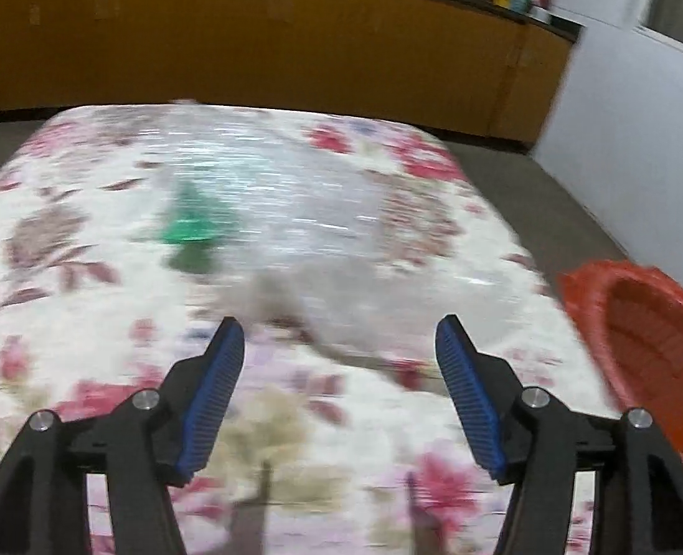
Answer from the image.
1. From the camera's viewpoint, is the point at (x=625, y=273) closer in than the point at (x=202, y=242)?
no
2. I want to know how far the point at (x=579, y=282) is from the camera.
approximately 341 mm
3. distance camera the point at (x=456, y=13)
approximately 1352 mm
4. depth from camera for the point at (x=261, y=136)
approximately 411 mm
5. Which is at less depth: the point at (x=340, y=45) or the point at (x=137, y=124)?
the point at (x=137, y=124)
